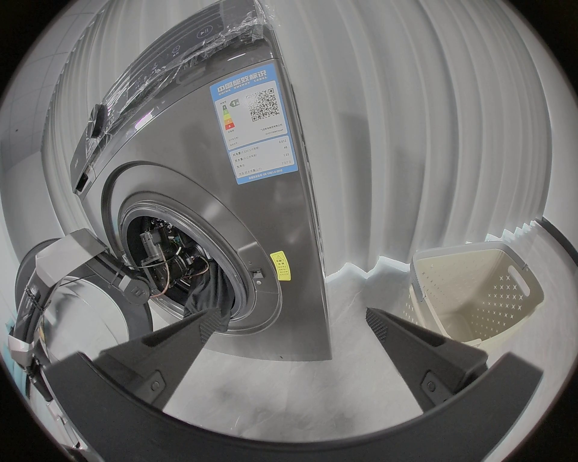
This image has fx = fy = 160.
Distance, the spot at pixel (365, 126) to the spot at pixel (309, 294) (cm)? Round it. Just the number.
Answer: 54
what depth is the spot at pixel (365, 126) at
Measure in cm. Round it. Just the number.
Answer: 43
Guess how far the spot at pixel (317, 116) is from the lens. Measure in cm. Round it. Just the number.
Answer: 45
